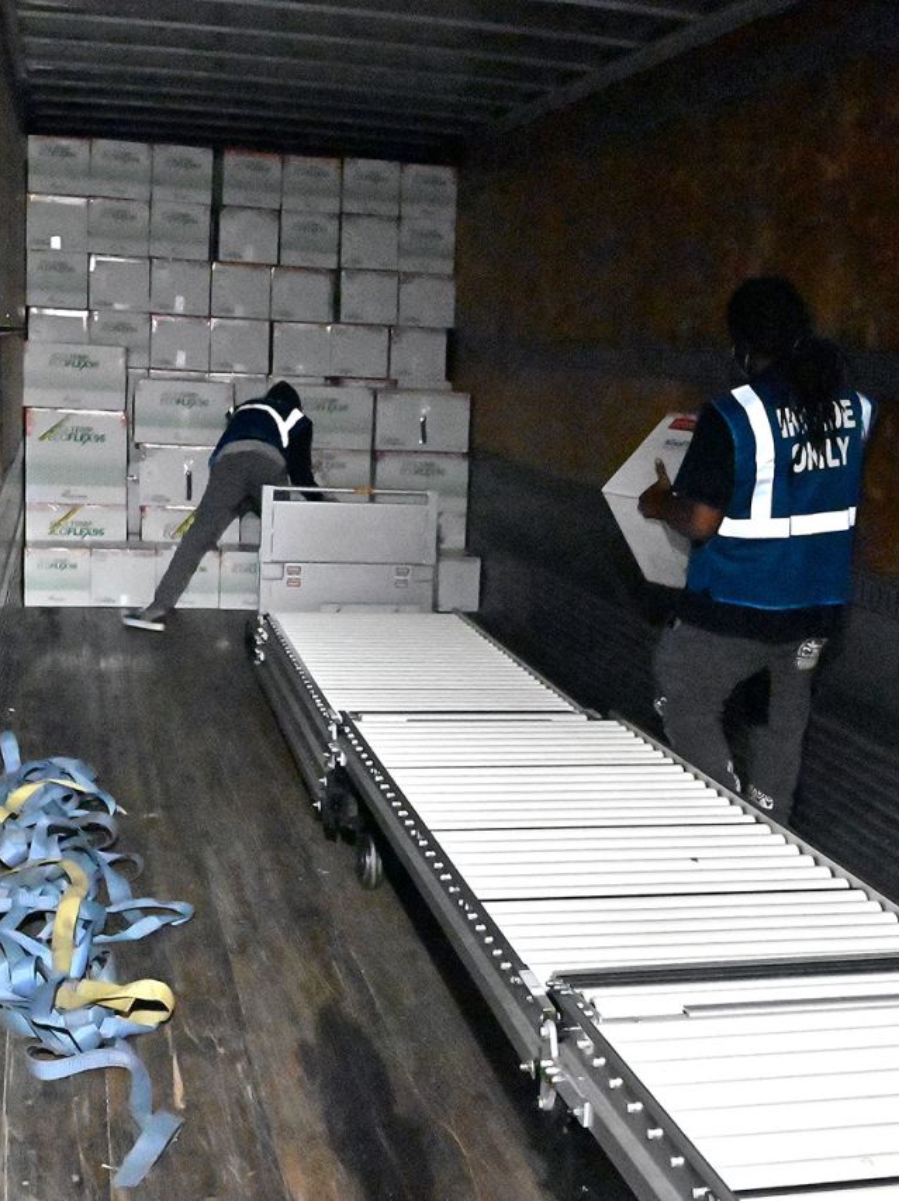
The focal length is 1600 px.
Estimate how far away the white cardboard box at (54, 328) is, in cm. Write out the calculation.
Endpoints: (27, 325), (88, 327)
Actual span ~ 32.7 cm
Apparent span = sqrt((88 - 27)**2 + (327 - 325)**2) = 61 px
Depth = focal length * actual span / apparent span = 1600 * 32.7 / 61 = 857.7 cm
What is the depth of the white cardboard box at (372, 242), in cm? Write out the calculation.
Endpoints: (340, 243), (398, 243)
Actual span ~ 32.6 cm
Apparent span = 398 - 340 = 58 px
Depth = focal length * actual span / apparent span = 1600 * 32.6 / 58 = 899.3 cm
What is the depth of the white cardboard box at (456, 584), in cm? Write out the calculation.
Endpoints: (459, 555), (459, 612)
Actual span ~ 31.3 cm
Apparent span = 612 - 555 = 57 px
Depth = focal length * actual span / apparent span = 1600 * 31.3 / 57 = 878.6 cm
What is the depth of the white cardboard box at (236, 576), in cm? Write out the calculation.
Endpoints: (239, 549), (239, 609)
Actual span ~ 31.9 cm
Apparent span = 609 - 549 = 60 px
Depth = focal length * actual span / apparent span = 1600 * 31.9 / 60 = 850.7 cm
